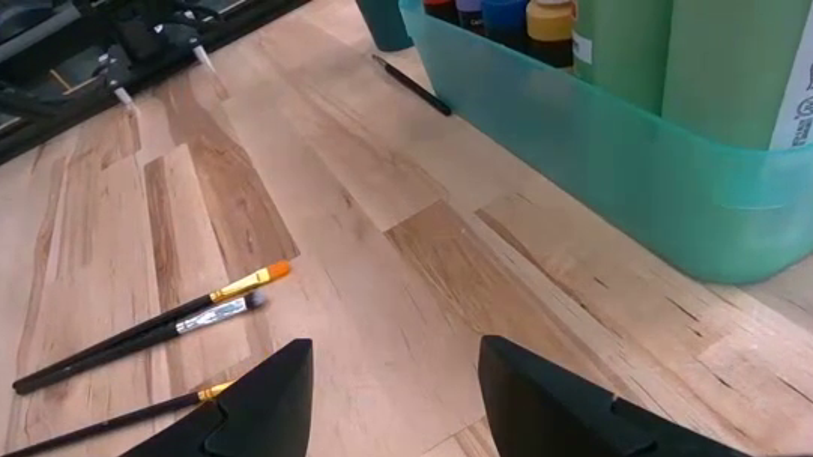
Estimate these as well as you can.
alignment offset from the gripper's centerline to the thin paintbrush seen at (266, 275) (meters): left by 0.06; down by 0.04
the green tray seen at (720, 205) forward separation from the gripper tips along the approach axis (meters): 0.05
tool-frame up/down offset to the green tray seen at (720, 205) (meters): up by 0.02
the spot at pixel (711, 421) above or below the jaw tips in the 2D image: below
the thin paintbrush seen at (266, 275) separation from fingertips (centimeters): 17
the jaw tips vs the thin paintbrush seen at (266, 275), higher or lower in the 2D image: lower
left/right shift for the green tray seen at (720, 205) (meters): right by 0.10
